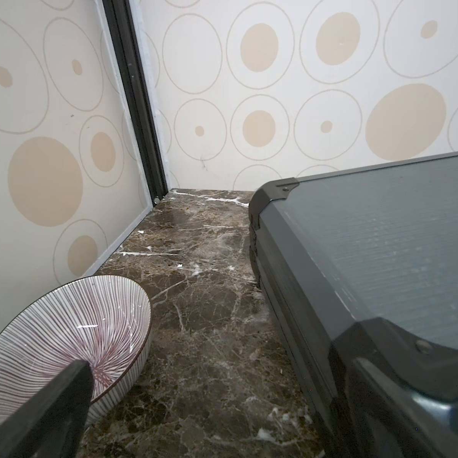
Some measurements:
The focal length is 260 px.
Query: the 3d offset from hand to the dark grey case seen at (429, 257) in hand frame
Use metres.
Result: 0.126 m right, 0.005 m up and 0.066 m forward
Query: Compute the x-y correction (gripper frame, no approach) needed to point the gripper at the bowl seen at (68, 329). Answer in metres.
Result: 0.133 m left and 0.089 m down
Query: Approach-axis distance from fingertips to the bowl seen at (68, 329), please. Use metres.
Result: around 0.103 m
